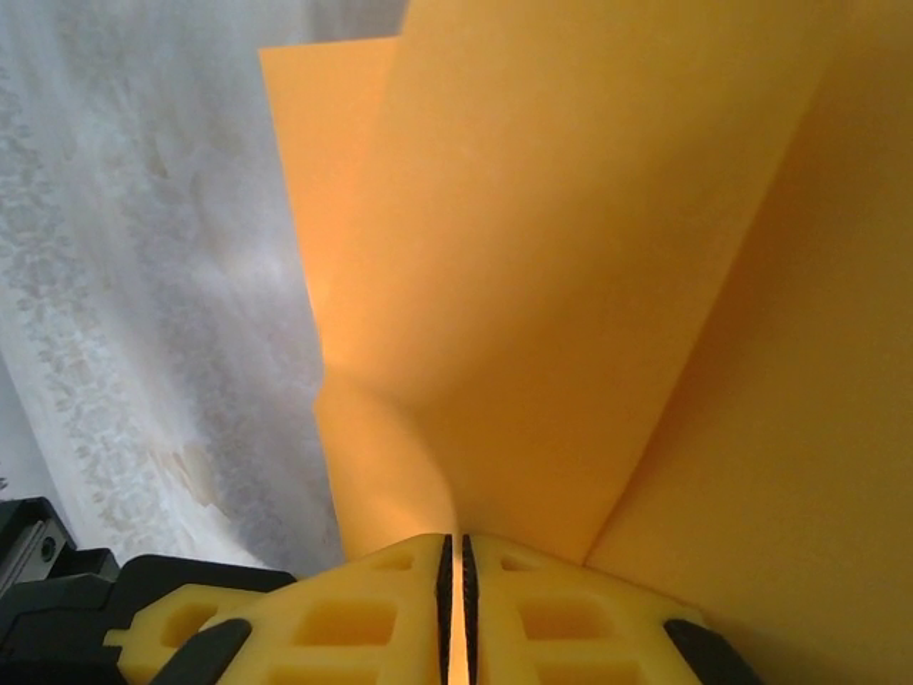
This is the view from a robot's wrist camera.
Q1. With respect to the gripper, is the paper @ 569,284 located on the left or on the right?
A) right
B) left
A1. A

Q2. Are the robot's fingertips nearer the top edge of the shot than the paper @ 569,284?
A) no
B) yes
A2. A

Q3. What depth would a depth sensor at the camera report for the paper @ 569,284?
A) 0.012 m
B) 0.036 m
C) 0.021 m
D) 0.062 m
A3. D

